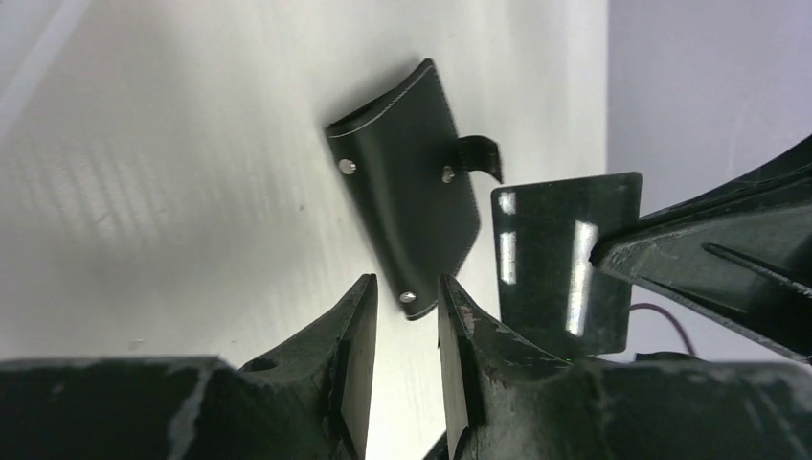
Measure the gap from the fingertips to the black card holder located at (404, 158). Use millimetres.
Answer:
61
